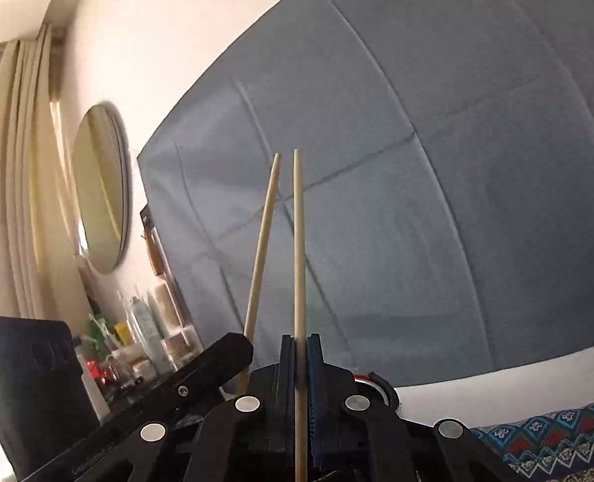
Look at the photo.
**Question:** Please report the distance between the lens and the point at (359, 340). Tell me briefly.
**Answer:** Its depth is about 0.402 m.

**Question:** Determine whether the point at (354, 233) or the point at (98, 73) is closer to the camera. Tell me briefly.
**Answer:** Should be the point at (354, 233).

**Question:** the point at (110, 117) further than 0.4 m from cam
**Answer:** Yes

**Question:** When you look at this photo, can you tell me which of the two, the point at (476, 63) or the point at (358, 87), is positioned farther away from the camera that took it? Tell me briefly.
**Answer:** The point at (358, 87) is farther.

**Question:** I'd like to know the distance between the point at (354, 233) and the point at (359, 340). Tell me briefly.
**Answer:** Roughly 0.150 m in a straight line.

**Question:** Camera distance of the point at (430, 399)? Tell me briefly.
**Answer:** I'd say 0.347 m.

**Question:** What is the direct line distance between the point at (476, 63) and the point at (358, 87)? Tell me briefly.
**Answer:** The distance is about 0.150 m.

